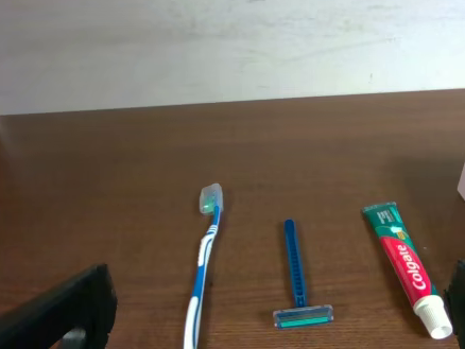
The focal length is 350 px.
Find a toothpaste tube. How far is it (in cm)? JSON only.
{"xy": [381, 214], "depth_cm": 34.4}
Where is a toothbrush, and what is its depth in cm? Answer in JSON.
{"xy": [211, 204], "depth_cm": 37.7}
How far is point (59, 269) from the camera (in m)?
0.32
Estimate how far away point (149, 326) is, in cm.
26.9
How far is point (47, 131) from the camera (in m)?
0.58
